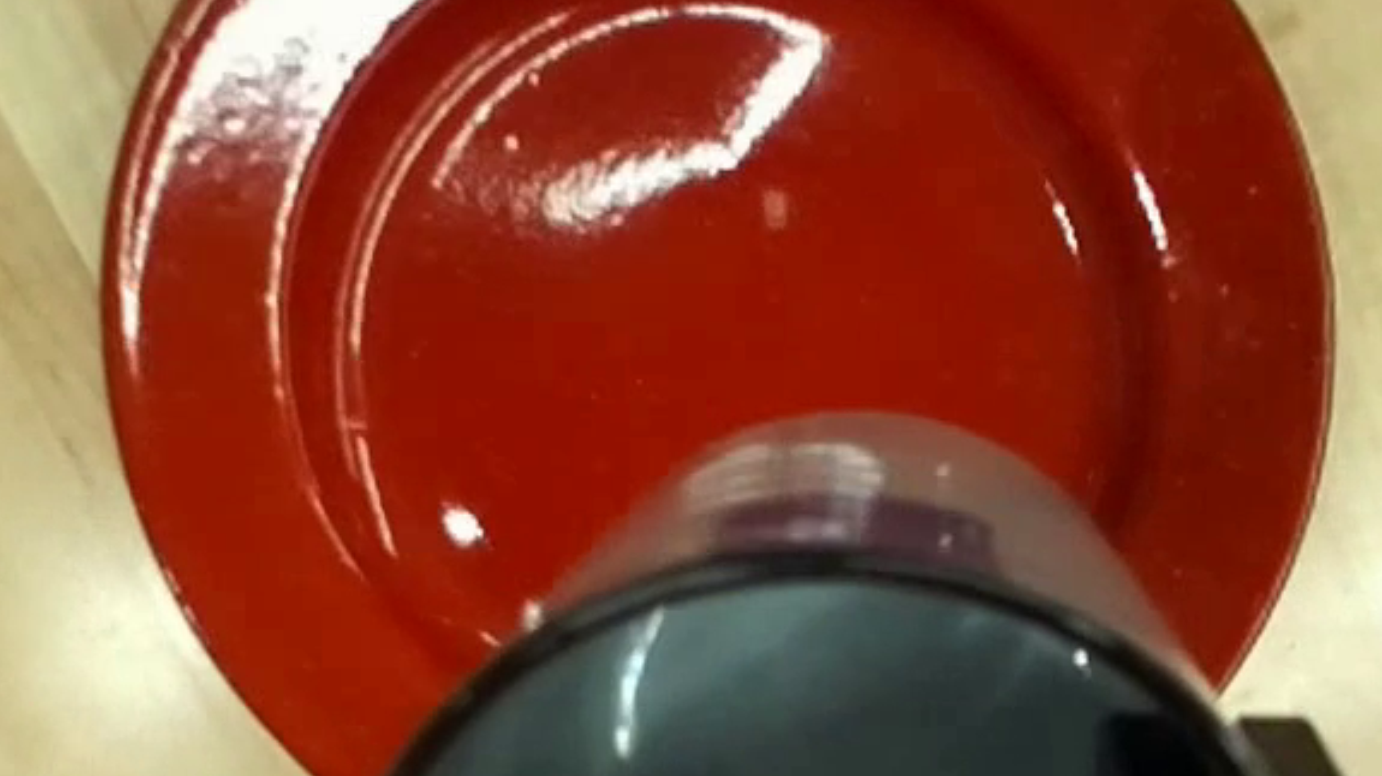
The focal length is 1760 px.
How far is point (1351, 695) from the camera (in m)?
0.420
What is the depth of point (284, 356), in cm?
37.7
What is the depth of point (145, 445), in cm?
37.7
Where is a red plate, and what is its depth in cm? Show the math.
Position in the image: (712, 104)
Endpoints: (107, 335), (1304, 162)
Size in pixels = sqrt((1304 - 107)^2 + (335 - 162)^2) = 1209 px
Physical size: about 25.1 cm
Depth = focal length * physical size / size in pixels = 1760 * 25.1 / 1209 = 36.5 cm
